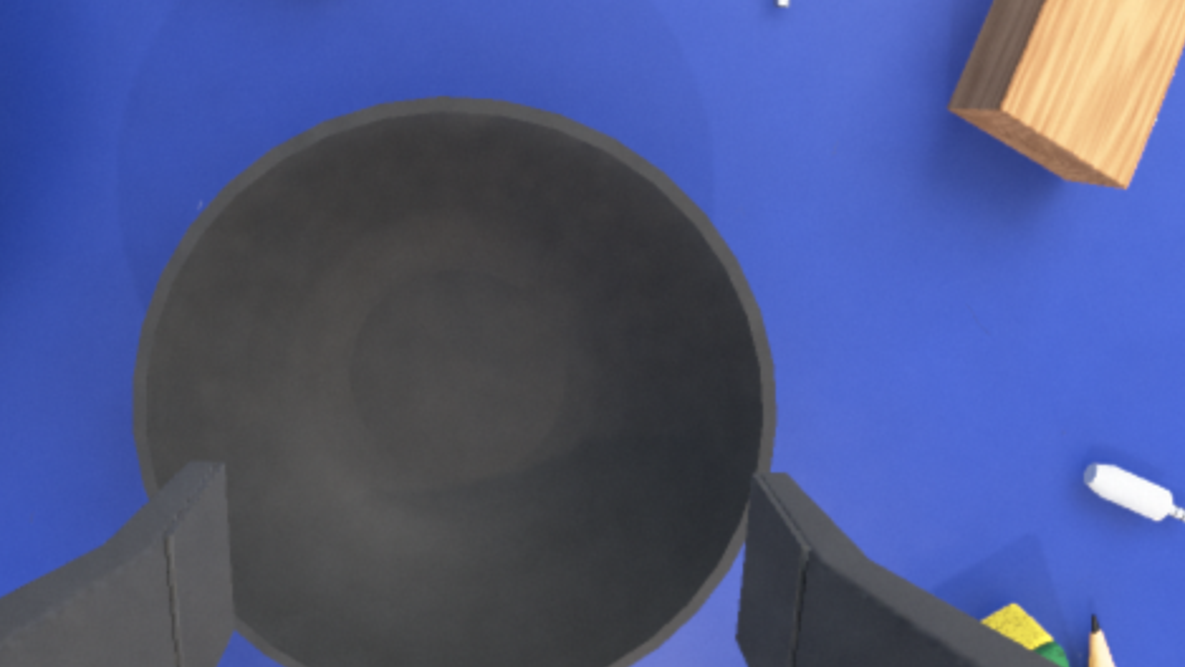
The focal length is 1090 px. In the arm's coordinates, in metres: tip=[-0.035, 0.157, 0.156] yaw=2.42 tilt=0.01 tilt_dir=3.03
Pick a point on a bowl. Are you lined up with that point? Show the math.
Bowl: at (461, 402)
Where the gripper would land: (485, 344)
Gap right in the image: about -0.006 m
Gap up in the image: about -0.015 m
Image right, in the arm's axes = (cos(yaw), sin(yaw)) = (cos(2.42), sin(2.42)) = (-0.751, 0.661)
Image up, in the arm's axes = (-sin(yaw), cos(yaw)) = (-0.661, -0.751)
Move = gap right * image right + gap up * image up = -0.006 * (-0.751, 0.661) + (-0.015) * (-0.661, -0.751) = (0.014, 0.007) m
Goal = tip + move = (-0.035, 0.157) + (0.014, 0.007) = (-0.021, 0.164) m
Length of the move = sqrt(0.014^2 + 0.007^2) = 0.016 m
Lined up (within 0.02 m)? 0.016 < 0.02, so yes
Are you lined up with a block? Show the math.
Block: at (1082, 39)
Where the gripper would land: (485, 344)
Gap right in the image: about 0.140 m
Gap up in the image: about 0.079 m
Image right, in the arm's axes = (cos(yaw), sin(yaw)) = (cos(2.42), sin(2.42)) = (-0.751, 0.661)
Image up, in the arm's axes = (-sin(yaw), cos(yaw)) = (-0.661, -0.751)
Move = gap right * image right + gap up * image up = 0.140 * (-0.751, 0.661) + 0.079 * (-0.661, -0.751) = (-0.157, 0.033) m
Goal = tip + move = (-0.035, 0.157) + (-0.157, 0.033) = (-0.192, 0.190) m
Length of the move = sqrt((-0.157)^2 + 0.033^2) = 0.160 m
Lined up (within 0.02 m)? 0.160 >= 0.02, so no
